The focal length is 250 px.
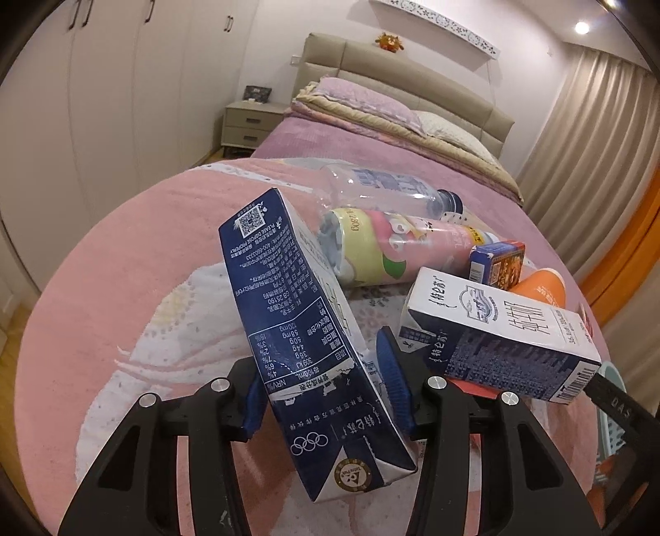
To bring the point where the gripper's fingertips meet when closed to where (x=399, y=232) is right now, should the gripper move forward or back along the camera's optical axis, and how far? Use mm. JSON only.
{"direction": "forward", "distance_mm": 29}

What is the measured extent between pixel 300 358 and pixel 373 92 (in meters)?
1.74

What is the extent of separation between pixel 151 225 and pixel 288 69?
2.14 metres

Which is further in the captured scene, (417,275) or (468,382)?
(417,275)

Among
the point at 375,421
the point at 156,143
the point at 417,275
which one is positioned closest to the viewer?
the point at 375,421

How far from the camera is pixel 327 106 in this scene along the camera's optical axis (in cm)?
118.3

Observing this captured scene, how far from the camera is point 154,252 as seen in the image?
0.516 ft

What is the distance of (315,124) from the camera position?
3.856ft

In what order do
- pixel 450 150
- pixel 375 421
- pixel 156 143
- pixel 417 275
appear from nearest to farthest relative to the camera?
1. pixel 375 421
2. pixel 417 275
3. pixel 156 143
4. pixel 450 150

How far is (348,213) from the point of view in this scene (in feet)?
0.51

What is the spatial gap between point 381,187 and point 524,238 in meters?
1.21

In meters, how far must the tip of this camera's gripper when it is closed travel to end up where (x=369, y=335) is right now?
0.04

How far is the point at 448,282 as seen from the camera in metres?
0.14

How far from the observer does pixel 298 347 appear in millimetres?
90

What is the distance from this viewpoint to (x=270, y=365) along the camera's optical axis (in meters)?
0.09

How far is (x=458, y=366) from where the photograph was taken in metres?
0.12

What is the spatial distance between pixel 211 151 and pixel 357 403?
6.886ft

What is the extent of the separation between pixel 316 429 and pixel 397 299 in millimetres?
132

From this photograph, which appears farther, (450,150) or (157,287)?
(450,150)

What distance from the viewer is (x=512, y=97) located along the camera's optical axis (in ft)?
4.87

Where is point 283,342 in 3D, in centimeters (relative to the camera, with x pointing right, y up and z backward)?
(-1.7, -2.7, -9.2)

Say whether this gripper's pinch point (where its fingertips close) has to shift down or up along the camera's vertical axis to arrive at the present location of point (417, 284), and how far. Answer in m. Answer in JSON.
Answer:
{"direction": "up", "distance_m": 0.028}

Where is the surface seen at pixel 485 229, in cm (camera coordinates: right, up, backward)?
(23.4, 6.4, -32.8)

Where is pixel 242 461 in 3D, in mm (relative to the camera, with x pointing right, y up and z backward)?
(-43, -93, -94)

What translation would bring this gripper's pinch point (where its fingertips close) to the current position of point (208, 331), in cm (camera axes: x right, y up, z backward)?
(-7.1, 0.0, -0.4)

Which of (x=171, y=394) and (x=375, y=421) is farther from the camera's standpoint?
(x=171, y=394)
